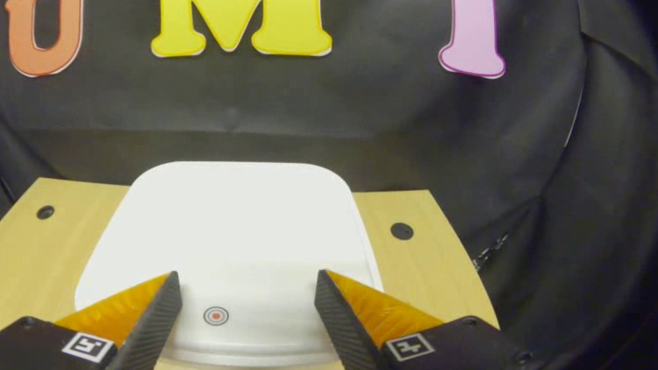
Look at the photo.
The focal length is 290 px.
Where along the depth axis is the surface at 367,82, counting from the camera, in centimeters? Depth: 49.9 centimeters.
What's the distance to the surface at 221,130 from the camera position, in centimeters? Close to 52.3 centimeters.
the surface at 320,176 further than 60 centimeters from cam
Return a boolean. False
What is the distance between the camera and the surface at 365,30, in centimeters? I'd estimate 43.7 centimeters.
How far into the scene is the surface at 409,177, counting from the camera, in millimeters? 672 millimeters or so.
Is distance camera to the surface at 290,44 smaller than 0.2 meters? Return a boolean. False
